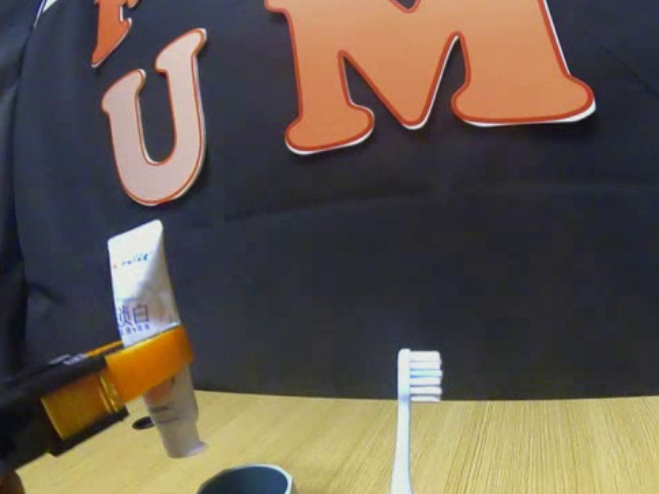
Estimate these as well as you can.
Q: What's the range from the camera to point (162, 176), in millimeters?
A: 660 mm
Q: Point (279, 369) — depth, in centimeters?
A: 64.3 cm
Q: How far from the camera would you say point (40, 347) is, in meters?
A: 0.876 m
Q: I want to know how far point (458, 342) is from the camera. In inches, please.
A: 19.7 in
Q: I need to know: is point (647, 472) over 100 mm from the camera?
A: yes
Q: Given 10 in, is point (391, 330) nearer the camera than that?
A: no
